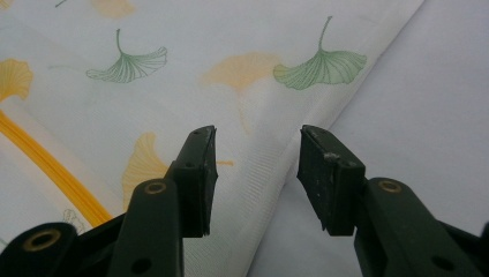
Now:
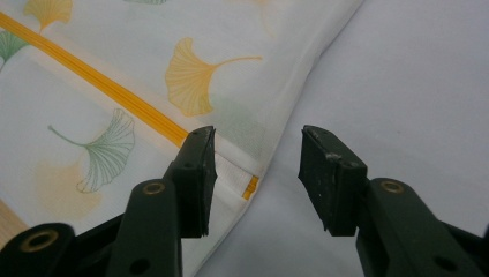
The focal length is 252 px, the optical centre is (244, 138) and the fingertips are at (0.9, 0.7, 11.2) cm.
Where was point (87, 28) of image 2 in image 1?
[45, 107]
